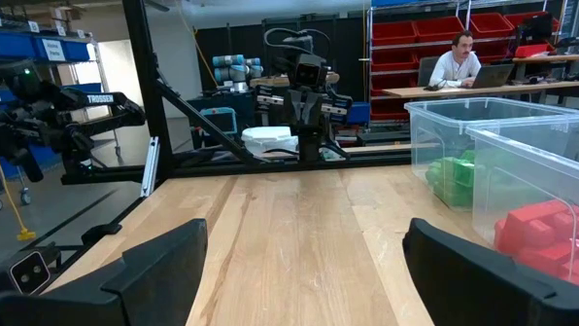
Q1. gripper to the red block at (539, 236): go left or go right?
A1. Hmm, right.

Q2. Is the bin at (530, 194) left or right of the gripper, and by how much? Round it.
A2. It's 25 centimeters to the right.

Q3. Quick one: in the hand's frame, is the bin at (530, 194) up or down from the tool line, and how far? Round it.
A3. You'd move 7 centimeters down.

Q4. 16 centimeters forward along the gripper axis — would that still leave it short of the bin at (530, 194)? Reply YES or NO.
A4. YES

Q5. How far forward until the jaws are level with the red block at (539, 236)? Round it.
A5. 18 centimeters ahead.

